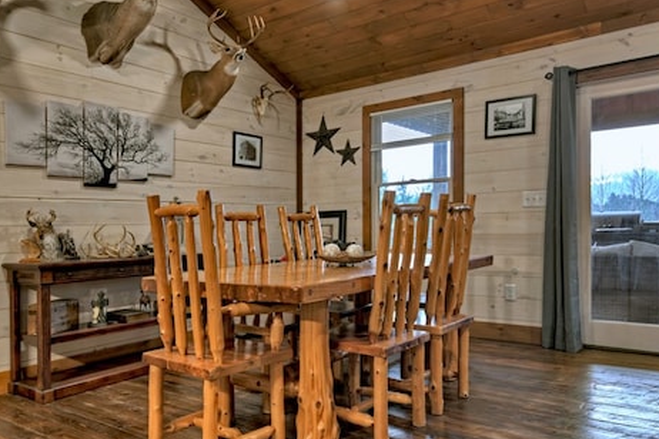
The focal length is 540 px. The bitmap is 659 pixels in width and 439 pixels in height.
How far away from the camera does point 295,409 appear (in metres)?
2.79

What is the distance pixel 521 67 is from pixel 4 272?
3.97 meters

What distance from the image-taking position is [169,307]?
2.11 meters

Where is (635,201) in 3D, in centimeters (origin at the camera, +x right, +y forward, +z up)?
(216, 399, 13)

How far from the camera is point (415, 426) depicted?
8.41 ft

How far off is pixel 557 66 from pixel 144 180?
10.6 feet

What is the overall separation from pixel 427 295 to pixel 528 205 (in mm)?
1864

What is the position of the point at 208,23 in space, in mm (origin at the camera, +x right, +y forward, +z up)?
(-1018, 4432, 1653)

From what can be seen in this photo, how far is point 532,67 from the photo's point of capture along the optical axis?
428cm

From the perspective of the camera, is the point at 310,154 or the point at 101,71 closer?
the point at 101,71

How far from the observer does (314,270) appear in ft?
8.65

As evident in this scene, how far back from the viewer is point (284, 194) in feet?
17.8

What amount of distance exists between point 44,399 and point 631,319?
3.90 m

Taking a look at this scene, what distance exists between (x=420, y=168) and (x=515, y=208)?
971mm

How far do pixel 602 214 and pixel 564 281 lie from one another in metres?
0.59

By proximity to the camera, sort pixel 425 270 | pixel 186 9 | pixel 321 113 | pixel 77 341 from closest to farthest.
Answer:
pixel 425 270
pixel 77 341
pixel 186 9
pixel 321 113

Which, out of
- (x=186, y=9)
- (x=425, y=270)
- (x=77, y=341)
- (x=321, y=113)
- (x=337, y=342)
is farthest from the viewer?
(x=321, y=113)

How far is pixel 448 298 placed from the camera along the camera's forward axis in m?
2.98

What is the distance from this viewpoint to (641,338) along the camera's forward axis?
3.96 metres

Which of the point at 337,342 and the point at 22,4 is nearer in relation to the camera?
the point at 337,342

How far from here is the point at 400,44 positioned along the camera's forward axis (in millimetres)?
4566

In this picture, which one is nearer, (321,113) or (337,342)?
(337,342)

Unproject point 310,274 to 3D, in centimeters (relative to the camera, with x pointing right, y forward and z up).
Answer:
(-9, 240, -24)
